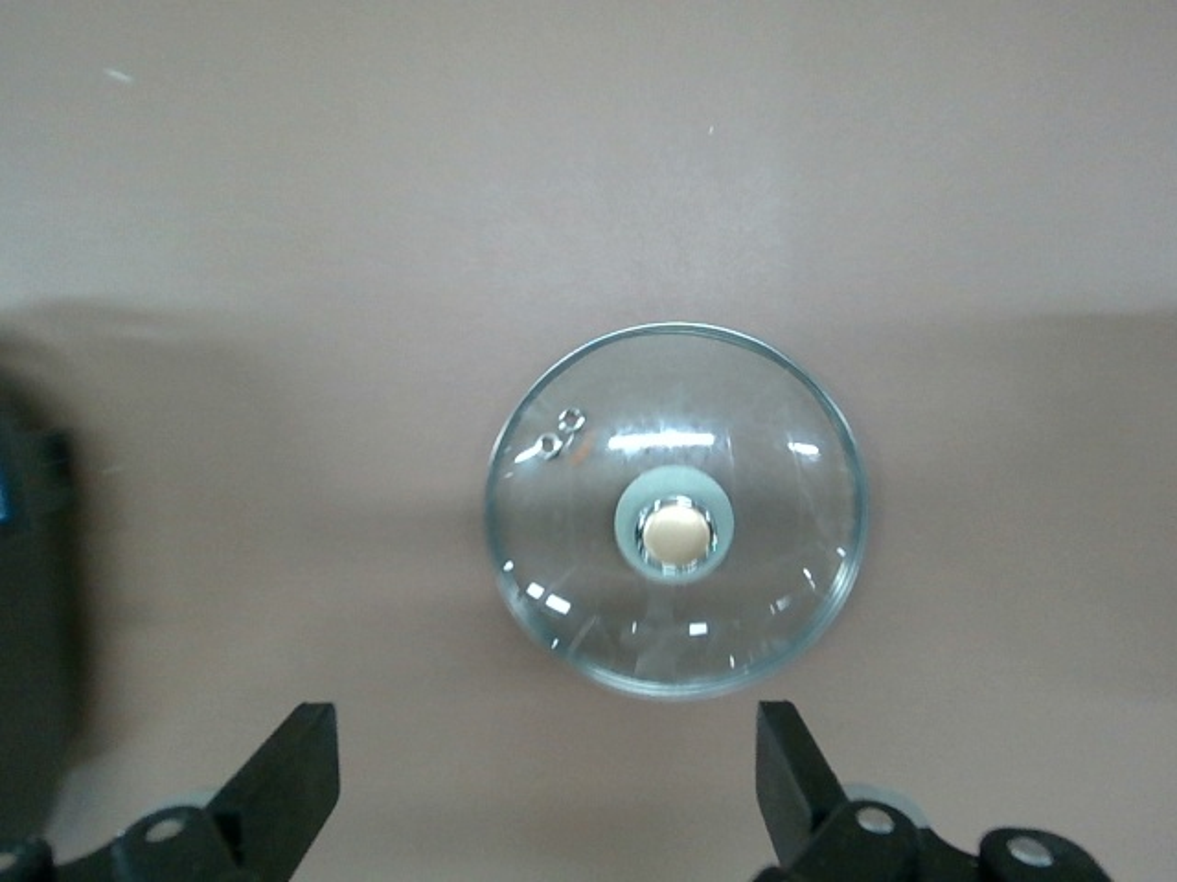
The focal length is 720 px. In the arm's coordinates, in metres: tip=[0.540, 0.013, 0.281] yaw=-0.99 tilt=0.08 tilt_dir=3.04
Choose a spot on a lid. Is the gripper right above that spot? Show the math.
Lid: at (674, 531)
Where the gripper would land: (602, 477)
Gap right in the picture ≈ 0.043 m
Gap up in the picture ≈ -0.024 m
Picture right, in the arm's axes = (cos(yaw), sin(yaw)) = (cos(-0.99), sin(-0.99)) = (0.549, -0.836)
Picture up, in the arm's axes = (-sin(yaw), cos(yaw)) = (0.836, 0.549)
Move = gap right · picture right + gap up · picture up = 0.043 · (0.549, -0.836) + (-0.024) · (0.836, 0.549) = (0.004, -0.049) m
New position = tip + move = (0.540, 0.013) + (0.004, -0.049) = (0.544, -0.036) m
Distance to move = √(0.004² + (-0.049)²) = 0.049 m
Lined up (within 0.02 m)? 0.049 ≥ 0.02, so no
